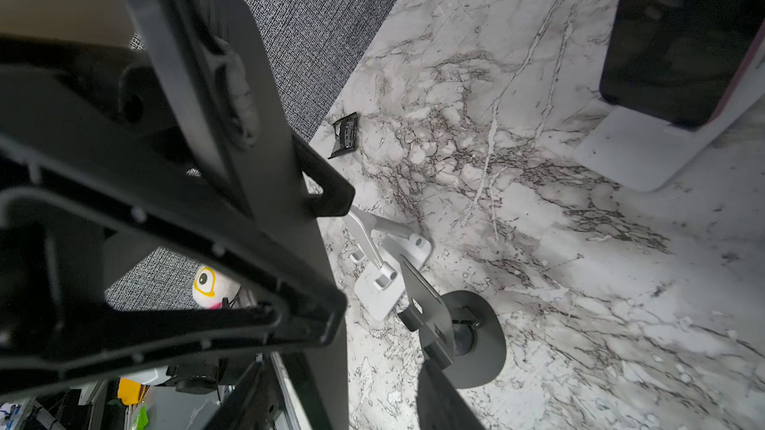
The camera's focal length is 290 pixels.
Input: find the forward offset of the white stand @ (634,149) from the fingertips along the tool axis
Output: 17.0 cm
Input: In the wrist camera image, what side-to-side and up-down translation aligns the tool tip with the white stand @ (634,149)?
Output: 24.5 cm right, 2.5 cm up
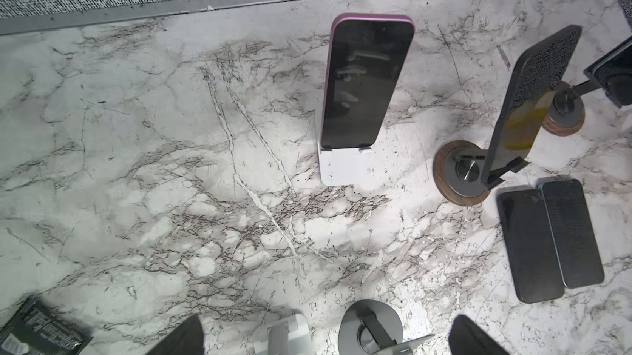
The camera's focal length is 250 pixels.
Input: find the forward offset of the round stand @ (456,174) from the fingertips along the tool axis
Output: 27.0 cm
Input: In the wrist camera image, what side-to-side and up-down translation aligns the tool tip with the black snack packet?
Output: 29.6 cm left, 15.9 cm down
